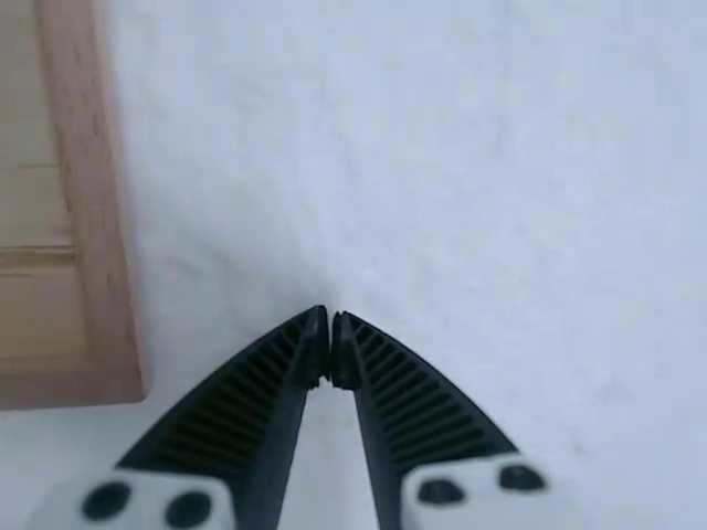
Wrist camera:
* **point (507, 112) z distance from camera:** 11.8 cm
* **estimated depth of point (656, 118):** 12.2 cm
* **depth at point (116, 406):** 12.7 cm
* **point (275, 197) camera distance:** 11.8 cm
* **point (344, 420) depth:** 13.3 cm
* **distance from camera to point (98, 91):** 10.6 cm
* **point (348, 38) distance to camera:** 11.1 cm
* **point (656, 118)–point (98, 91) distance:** 12.9 cm
